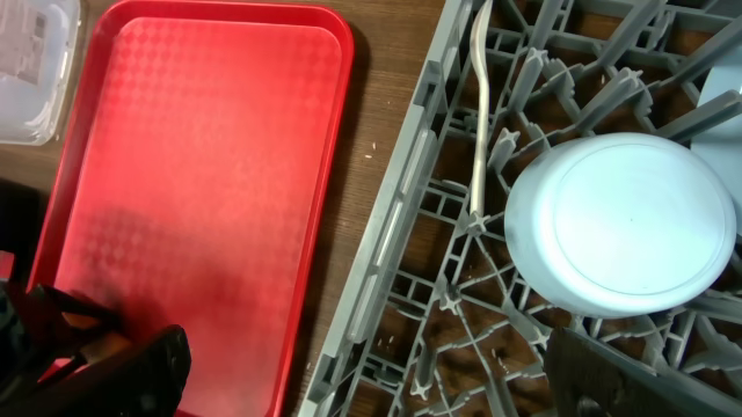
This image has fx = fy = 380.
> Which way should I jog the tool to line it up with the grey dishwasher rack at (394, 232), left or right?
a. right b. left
a.
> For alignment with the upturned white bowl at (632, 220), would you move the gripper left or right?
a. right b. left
a.
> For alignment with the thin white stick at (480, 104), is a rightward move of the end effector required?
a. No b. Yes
b.
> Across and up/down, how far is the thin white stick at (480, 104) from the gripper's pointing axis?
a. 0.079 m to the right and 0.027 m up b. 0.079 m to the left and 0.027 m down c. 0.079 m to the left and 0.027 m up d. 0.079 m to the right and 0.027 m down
a.
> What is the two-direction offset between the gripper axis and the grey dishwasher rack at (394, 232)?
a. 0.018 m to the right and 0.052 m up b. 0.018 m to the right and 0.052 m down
b.
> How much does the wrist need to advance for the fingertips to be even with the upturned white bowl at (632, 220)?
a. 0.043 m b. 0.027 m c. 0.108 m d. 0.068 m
c.
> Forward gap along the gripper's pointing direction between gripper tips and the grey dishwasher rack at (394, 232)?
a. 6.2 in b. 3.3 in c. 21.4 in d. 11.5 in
a.
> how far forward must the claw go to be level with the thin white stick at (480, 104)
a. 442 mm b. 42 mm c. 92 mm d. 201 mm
d.
